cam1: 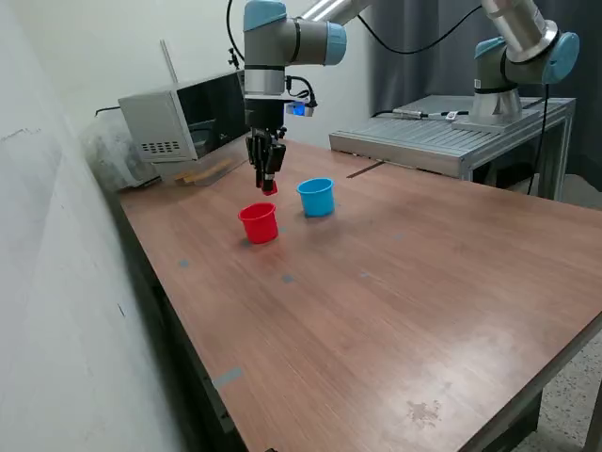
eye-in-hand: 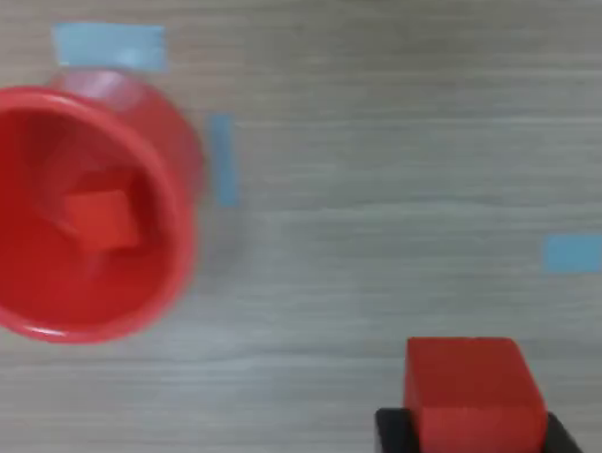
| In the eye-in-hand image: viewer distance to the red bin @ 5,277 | 10.9 inches. |
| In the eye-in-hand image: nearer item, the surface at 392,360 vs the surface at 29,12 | The surface at 29,12. |
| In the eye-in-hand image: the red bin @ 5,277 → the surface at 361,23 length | 6.7 inches. |
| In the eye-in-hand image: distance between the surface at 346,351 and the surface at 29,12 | 8.2 inches. |
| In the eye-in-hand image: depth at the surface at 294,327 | 13.6 inches. |
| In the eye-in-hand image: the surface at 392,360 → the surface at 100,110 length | 7.7 inches. |
